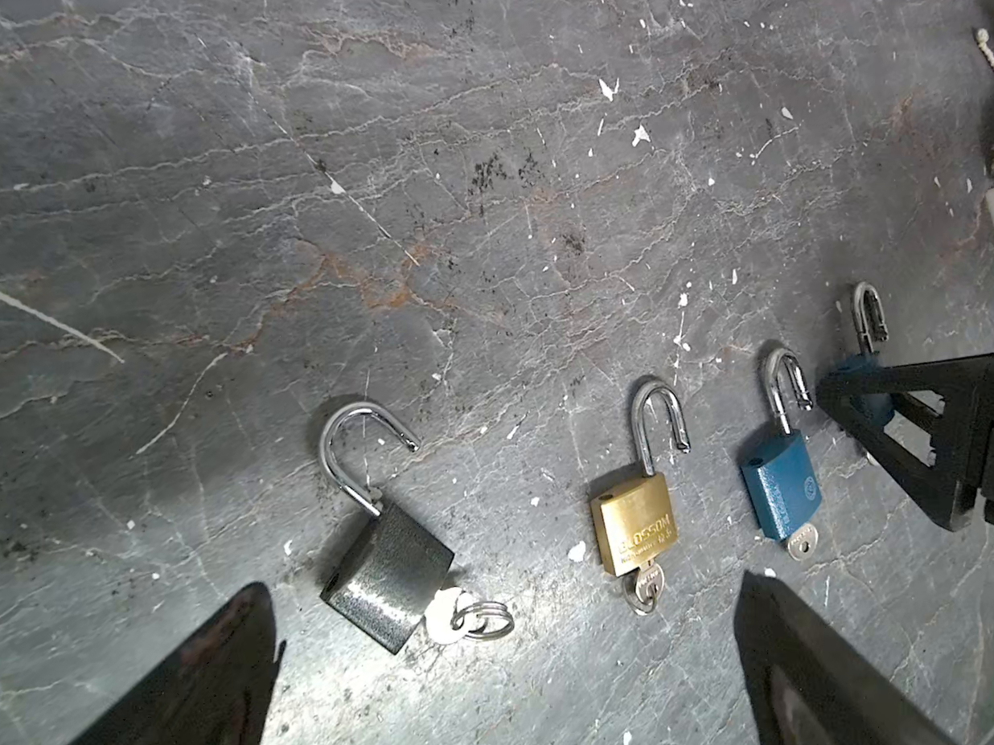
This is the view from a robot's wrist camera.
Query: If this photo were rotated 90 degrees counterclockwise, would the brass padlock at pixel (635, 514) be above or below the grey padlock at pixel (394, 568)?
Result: above
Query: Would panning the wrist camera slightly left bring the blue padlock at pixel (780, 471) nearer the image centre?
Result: no
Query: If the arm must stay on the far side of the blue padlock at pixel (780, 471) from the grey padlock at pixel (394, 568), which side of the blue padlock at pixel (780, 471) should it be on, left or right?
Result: right
